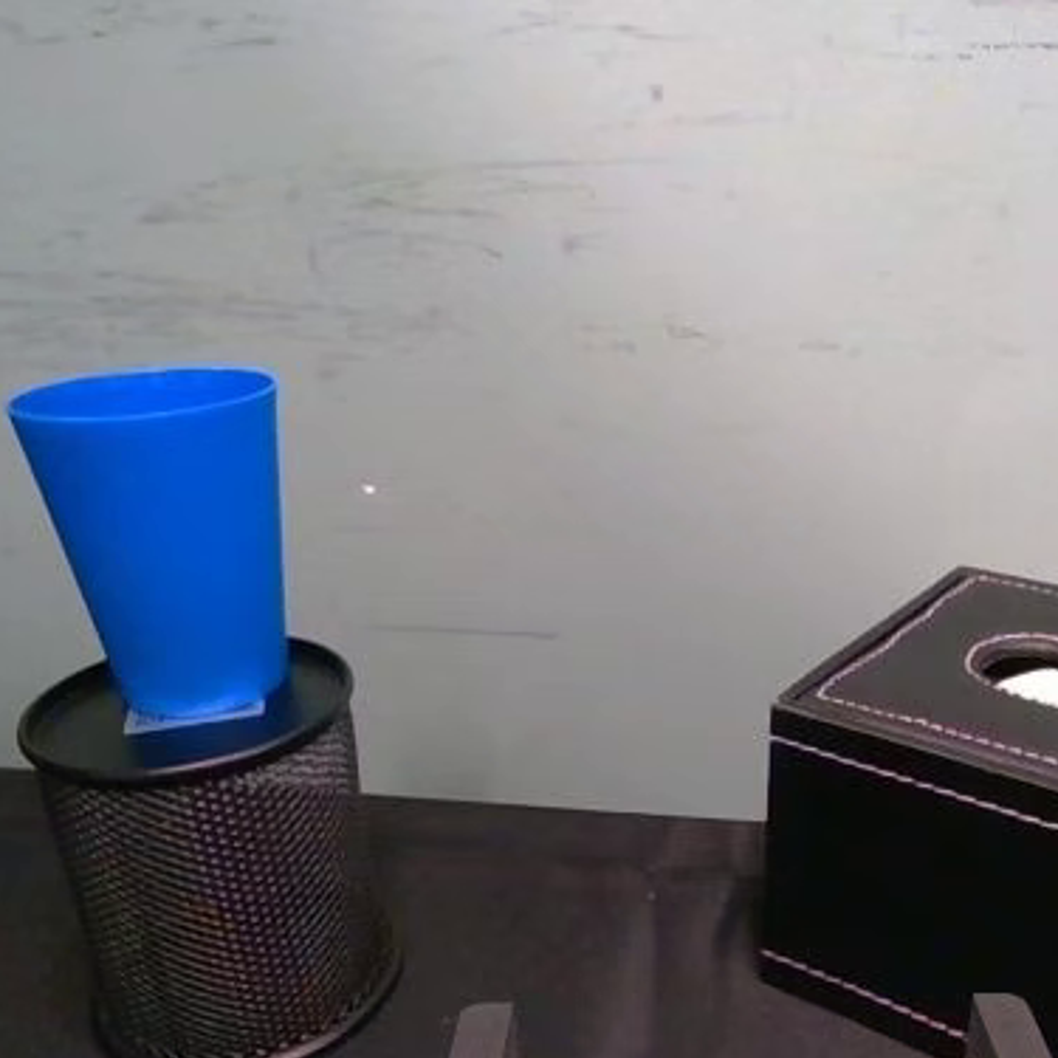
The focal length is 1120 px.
<question>Whats the length of the blue cup at pixel (159, 464)
Answer in millimeters.</question>
<answer>93 millimeters</answer>
<question>What's the z-distance of the blue cup at pixel (159, 464) from the camera in millimeters?</question>
<answer>254 millimeters</answer>
